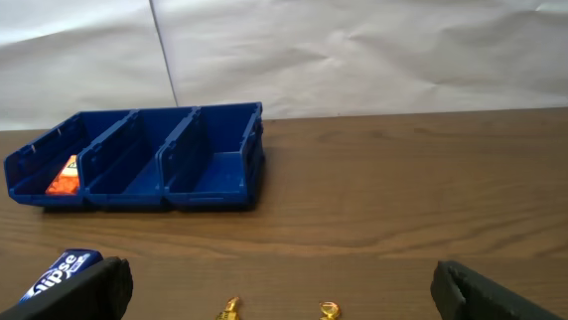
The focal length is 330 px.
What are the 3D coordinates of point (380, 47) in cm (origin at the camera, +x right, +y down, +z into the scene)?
(15.9, -18.5, 53.3)

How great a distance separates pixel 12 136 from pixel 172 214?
0.51 m

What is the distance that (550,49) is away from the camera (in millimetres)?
511

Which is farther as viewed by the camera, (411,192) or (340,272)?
(411,192)

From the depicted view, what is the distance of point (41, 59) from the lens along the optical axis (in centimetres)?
60.4

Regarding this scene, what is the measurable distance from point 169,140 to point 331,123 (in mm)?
298

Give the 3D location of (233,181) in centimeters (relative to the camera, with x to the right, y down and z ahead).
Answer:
(-6.8, 2.9, 44.5)

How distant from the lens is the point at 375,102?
1.906ft

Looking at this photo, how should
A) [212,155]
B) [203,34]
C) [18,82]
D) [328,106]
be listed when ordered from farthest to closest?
[18,82], [328,106], [203,34], [212,155]

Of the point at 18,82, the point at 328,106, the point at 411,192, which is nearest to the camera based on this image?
the point at 411,192

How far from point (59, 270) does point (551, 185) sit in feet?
1.76

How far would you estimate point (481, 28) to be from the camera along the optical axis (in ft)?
1.66

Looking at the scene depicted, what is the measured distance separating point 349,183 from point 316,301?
18.0cm

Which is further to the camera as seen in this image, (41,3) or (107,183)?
(41,3)

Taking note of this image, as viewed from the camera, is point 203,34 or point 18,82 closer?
point 203,34

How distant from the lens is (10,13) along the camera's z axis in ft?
1.87

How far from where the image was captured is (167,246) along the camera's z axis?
1.146ft

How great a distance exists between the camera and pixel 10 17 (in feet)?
1.88

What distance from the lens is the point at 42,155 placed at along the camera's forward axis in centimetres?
43.2

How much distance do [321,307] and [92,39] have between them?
584 millimetres

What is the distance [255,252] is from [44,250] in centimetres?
24.2

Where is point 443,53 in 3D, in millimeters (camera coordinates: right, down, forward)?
(261, -175, 528)

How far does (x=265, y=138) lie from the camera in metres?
0.56
